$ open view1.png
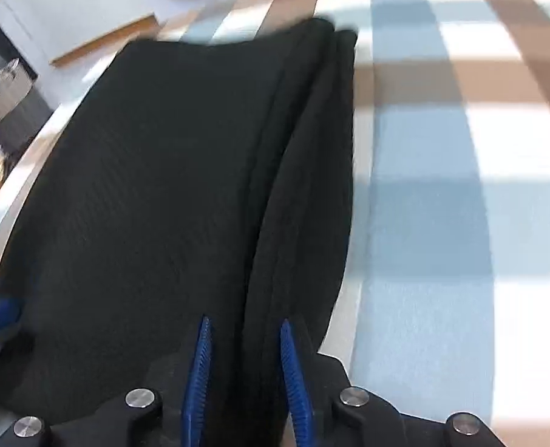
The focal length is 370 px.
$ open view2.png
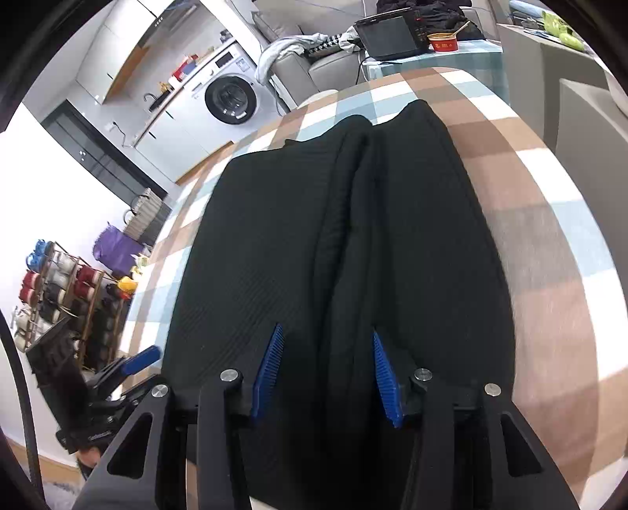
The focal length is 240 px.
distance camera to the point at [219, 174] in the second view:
46.3 centimeters
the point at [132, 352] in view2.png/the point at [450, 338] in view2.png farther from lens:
the point at [132, 352] in view2.png
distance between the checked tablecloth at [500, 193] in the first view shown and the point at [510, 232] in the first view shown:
2.7 centimeters
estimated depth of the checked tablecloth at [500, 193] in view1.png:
18.9 centimeters
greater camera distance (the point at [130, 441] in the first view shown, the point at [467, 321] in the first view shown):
the point at [467, 321] in the first view shown
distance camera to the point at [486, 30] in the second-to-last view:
28.6 centimeters
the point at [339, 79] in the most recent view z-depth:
125.3 centimeters
